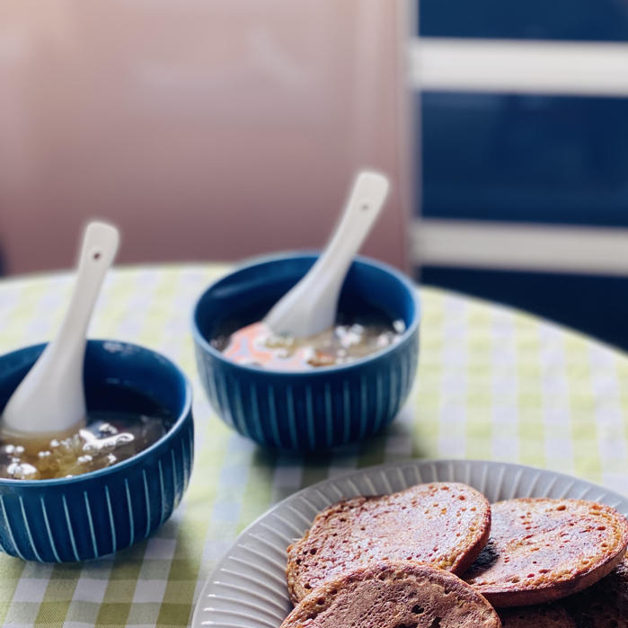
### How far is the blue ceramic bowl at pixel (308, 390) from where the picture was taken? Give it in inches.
30.3 inches

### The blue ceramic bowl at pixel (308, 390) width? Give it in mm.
114 millimetres

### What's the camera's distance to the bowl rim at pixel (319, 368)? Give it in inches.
30.7 inches

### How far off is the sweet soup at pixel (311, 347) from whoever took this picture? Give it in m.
0.817 metres

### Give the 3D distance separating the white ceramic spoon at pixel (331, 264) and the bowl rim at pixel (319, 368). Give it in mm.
81 millimetres

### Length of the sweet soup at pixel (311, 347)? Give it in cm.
10.2 centimetres

